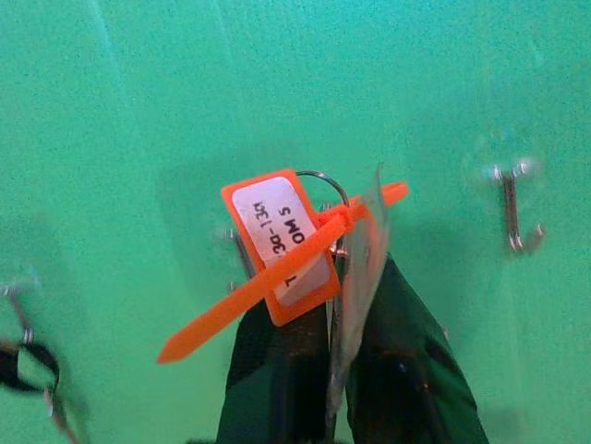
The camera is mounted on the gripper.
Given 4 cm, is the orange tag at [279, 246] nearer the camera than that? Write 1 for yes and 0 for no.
0
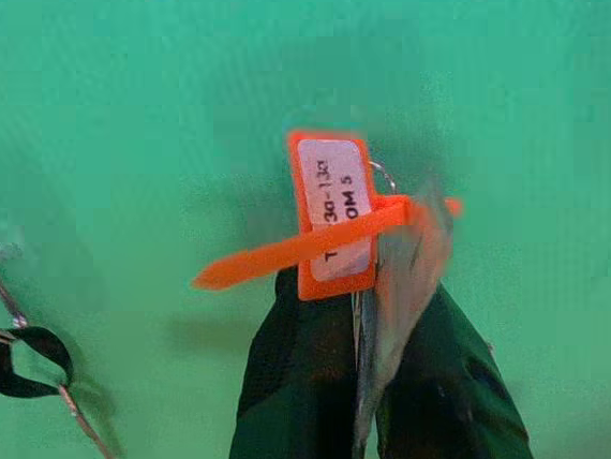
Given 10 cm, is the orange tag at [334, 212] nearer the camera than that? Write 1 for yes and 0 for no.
1
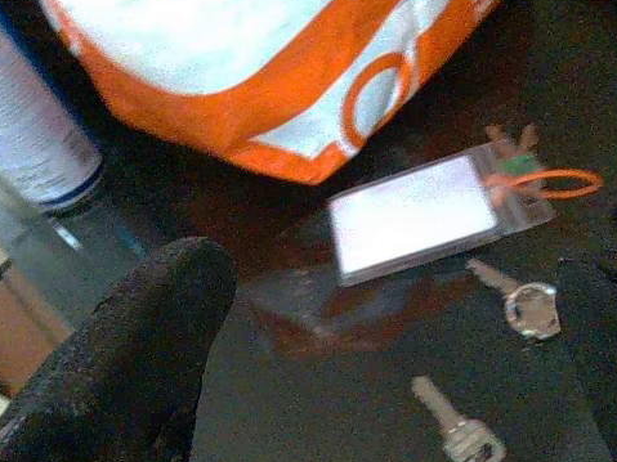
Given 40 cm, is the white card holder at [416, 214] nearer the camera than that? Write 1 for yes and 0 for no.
1
